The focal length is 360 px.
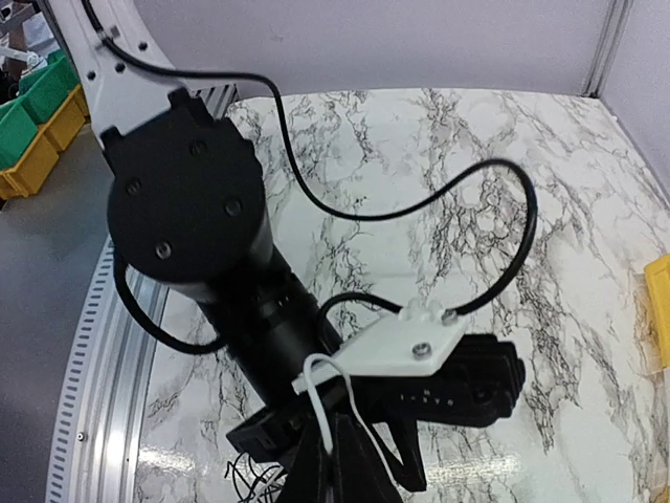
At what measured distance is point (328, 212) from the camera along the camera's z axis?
42.1 cm

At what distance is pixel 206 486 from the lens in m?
0.263

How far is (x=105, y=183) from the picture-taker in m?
0.516

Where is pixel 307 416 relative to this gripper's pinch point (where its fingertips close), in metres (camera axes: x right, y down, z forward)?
(-0.010, 0.021, 0.052)

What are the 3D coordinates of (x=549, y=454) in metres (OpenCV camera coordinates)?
(0.199, 0.183, 0.244)

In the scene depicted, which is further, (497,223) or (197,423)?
(497,223)

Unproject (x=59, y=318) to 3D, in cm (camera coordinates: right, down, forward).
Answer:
(-35.1, 9.1, 37.9)

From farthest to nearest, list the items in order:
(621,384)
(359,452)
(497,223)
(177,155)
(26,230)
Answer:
(26,230) > (497,223) > (621,384) > (177,155) > (359,452)

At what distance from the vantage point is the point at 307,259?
388 millimetres

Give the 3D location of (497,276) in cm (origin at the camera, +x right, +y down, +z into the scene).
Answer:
(18.0, 2.8, 35.1)

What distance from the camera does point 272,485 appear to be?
0.846 ft

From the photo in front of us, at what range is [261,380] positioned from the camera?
174 mm

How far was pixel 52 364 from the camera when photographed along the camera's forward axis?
13.50 inches

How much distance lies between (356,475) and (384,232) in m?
0.345

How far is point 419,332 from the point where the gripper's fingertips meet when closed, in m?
0.063

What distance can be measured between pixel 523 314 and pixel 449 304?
80 millimetres

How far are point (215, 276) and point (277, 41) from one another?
0.588 m

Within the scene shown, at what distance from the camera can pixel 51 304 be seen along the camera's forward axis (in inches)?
15.47

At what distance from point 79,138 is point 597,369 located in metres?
0.938

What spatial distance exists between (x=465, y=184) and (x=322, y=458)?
41.3 cm

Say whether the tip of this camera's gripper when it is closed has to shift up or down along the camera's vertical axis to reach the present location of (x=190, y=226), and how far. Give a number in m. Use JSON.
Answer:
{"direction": "up", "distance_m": 0.059}

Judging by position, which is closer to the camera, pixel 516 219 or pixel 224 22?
pixel 516 219

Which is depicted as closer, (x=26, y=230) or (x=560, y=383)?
(x=560, y=383)

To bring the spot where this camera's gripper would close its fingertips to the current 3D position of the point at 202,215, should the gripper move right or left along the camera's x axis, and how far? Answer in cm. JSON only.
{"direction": "left", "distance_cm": 4.2}

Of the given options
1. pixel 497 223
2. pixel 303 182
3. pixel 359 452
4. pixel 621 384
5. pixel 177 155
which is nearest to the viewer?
pixel 359 452

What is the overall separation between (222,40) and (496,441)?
2.306ft

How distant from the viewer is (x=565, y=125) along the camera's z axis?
480mm
